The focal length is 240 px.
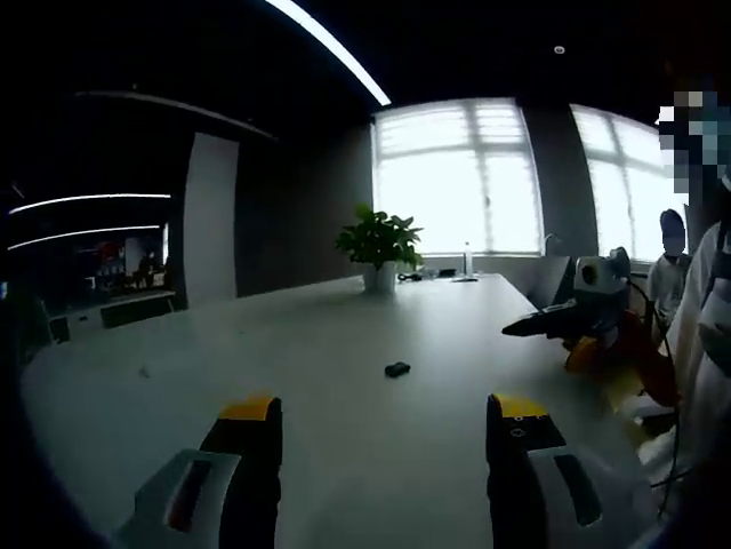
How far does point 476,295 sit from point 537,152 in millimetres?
2086

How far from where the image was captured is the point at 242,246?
3.14m

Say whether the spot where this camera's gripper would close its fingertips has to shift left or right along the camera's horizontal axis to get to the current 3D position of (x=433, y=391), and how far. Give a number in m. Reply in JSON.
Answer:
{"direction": "right", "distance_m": 0.064}

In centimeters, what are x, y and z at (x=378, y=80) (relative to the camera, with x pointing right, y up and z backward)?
(2.4, 221.7, -188.7)

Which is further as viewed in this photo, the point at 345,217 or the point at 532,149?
the point at 345,217

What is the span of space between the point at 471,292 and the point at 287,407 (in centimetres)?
78.7

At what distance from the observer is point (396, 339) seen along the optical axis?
1.358ft

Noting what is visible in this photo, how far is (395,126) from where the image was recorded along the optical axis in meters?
2.35

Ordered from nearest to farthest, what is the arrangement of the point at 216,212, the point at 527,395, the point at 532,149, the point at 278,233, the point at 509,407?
the point at 509,407 < the point at 527,395 < the point at 532,149 < the point at 216,212 < the point at 278,233

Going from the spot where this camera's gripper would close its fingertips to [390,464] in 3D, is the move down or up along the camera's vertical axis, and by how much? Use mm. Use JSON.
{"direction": "down", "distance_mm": 76}

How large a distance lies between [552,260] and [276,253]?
9.830 ft

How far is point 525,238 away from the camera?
199.6cm

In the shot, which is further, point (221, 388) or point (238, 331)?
point (238, 331)

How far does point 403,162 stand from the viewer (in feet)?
7.85

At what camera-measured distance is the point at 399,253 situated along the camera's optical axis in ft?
3.21

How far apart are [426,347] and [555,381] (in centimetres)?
20.6

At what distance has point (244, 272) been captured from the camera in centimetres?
319.9

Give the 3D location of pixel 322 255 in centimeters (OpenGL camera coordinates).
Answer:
(-62.5, 37.5, -275.9)

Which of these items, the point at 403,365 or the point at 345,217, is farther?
the point at 345,217

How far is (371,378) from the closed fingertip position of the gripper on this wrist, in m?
0.17

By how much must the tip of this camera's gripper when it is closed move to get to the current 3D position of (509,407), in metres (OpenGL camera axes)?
(0.061, -0.002, 0.040)

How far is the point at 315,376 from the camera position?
28.3 cm

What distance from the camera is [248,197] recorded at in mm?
3048

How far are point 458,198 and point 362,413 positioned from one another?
2.41 meters

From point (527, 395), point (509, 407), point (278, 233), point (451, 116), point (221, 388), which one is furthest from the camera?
point (278, 233)

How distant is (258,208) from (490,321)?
11.246 ft

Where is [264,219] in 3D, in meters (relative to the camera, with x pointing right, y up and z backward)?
(-1.555, 0.955, -3.015)
